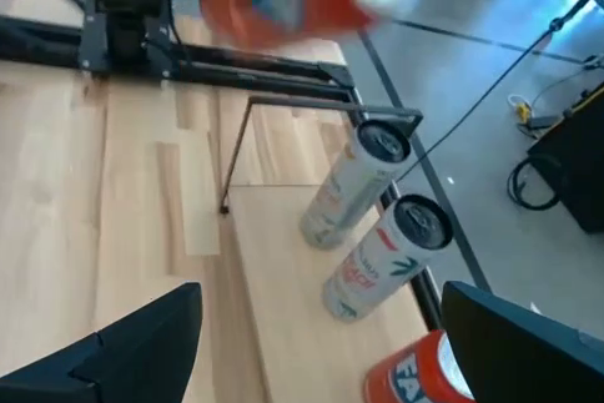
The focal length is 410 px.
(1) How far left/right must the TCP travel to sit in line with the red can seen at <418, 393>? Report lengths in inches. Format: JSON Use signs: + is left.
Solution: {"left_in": -3.6}
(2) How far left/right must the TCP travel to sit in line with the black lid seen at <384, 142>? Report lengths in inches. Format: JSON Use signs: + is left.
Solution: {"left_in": -3.0}
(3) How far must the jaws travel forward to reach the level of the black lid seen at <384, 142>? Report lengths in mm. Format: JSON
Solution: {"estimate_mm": 291}
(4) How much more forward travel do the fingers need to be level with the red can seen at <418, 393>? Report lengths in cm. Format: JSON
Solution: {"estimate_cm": 15.8}
